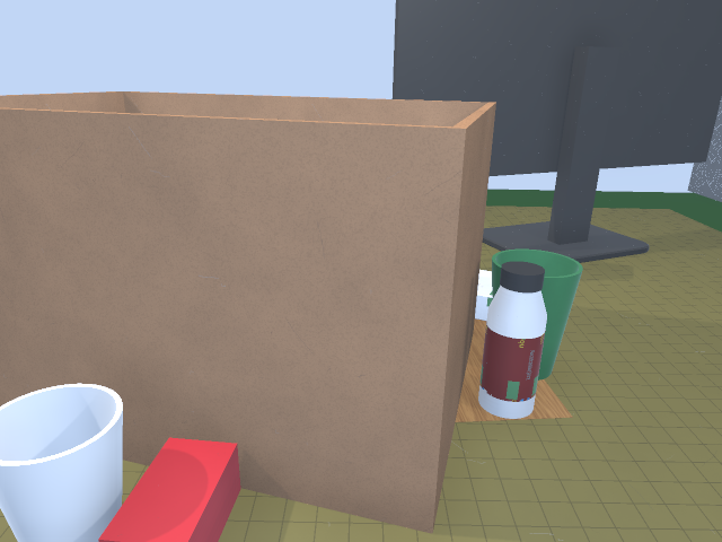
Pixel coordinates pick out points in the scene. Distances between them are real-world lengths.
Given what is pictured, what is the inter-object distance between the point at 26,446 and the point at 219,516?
0.363 ft

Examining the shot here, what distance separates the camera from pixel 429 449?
0.919ft

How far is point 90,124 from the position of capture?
273mm

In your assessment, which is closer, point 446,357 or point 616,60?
point 446,357

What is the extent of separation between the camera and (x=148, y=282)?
296 mm

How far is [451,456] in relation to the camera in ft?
1.178

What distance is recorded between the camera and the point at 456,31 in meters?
0.641

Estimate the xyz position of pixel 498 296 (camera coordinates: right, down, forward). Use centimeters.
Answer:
(9.9, 1.8, 38.6)

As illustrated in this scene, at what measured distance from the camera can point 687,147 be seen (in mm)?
864

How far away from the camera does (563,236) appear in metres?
0.784

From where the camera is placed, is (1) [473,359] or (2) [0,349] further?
(1) [473,359]

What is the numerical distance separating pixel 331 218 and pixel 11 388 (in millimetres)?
266

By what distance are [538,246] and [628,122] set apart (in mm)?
236

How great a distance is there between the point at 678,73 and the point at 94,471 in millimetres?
909

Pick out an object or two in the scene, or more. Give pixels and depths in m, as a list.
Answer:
- bottle (513, 342): 0.379 m
- monitor (570, 94): 0.731 m

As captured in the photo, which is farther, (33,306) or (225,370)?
(33,306)

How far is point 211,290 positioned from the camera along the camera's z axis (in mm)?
286

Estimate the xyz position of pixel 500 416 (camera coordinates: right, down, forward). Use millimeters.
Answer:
(105, 109, 401)
